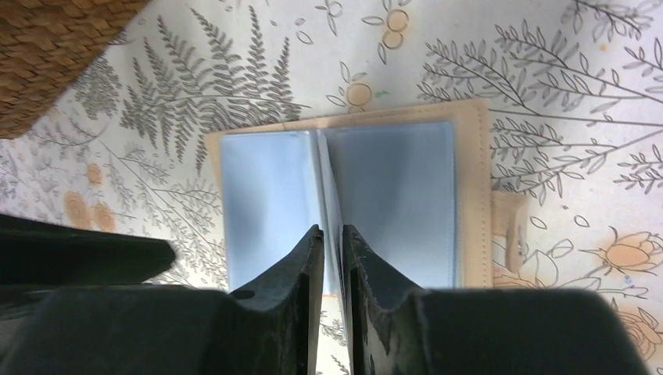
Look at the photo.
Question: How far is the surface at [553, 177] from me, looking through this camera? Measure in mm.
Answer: Approximately 139 mm.

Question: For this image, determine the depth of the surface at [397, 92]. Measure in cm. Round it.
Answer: Approximately 16 cm.

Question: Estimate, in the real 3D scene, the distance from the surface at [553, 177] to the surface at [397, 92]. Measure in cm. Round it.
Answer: Approximately 8 cm.

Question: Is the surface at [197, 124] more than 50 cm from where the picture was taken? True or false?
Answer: False.

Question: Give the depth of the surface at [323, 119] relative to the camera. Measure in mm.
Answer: Approximately 178 mm.

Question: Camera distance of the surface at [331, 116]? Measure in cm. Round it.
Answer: Approximately 18 cm.

